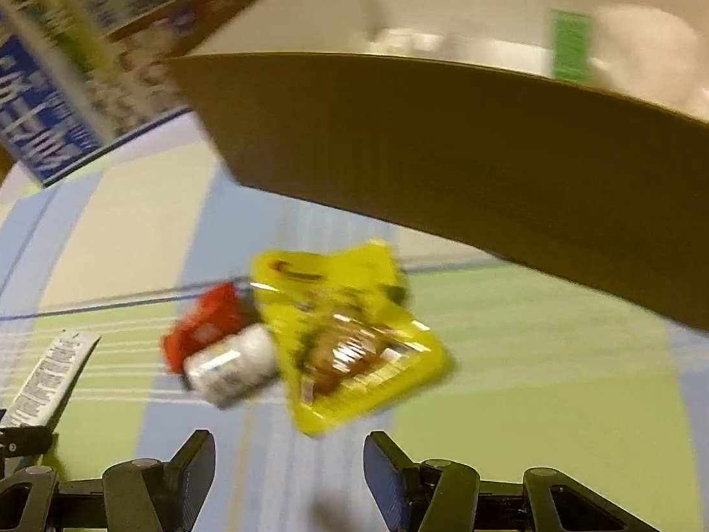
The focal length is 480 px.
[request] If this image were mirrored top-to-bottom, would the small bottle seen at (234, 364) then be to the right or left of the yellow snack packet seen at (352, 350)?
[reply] left
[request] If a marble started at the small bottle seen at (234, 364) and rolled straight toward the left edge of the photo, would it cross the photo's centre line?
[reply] no
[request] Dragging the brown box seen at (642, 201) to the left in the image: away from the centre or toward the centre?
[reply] toward the centre
